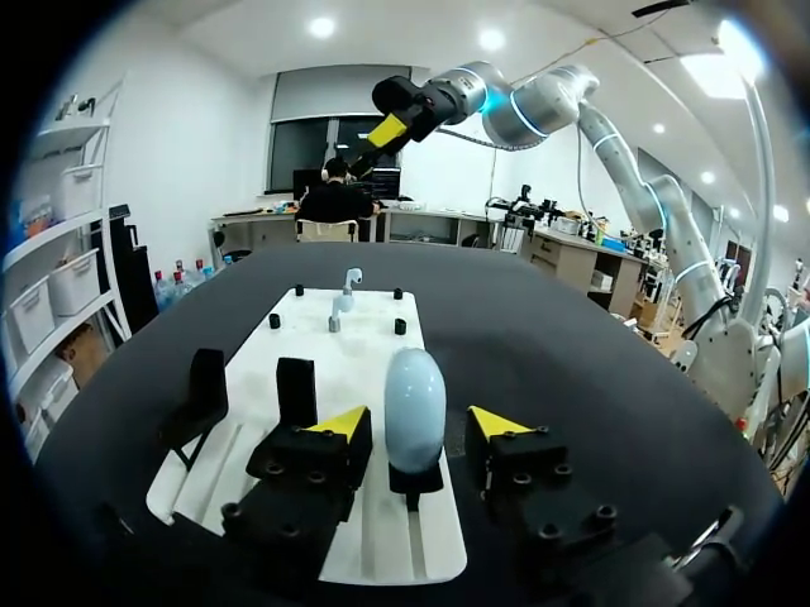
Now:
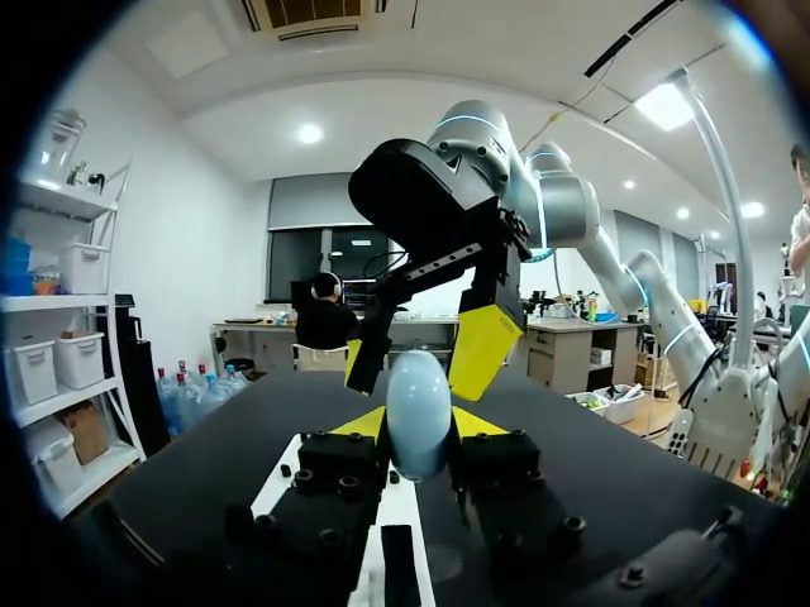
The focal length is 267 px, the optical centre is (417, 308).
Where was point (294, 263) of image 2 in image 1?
[297, 153]
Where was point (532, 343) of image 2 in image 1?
[536, 249]
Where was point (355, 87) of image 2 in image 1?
out of view
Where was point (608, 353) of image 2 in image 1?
[609, 280]
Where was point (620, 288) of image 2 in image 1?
[639, 205]
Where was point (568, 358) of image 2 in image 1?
[571, 272]
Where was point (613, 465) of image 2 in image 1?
[627, 361]
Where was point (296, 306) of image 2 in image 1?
[298, 195]
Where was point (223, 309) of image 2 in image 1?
[222, 203]
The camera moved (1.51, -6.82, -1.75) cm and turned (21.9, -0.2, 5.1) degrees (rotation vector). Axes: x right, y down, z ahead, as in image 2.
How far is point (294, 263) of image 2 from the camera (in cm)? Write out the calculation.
In image 1: (297, 153)
Lens distortion: too large to triangulate
Depth ≈ 299.9 cm
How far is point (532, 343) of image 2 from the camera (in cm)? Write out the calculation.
In image 1: (536, 249)
Lens distortion: too large to triangulate
Depth ≈ 196.2 cm
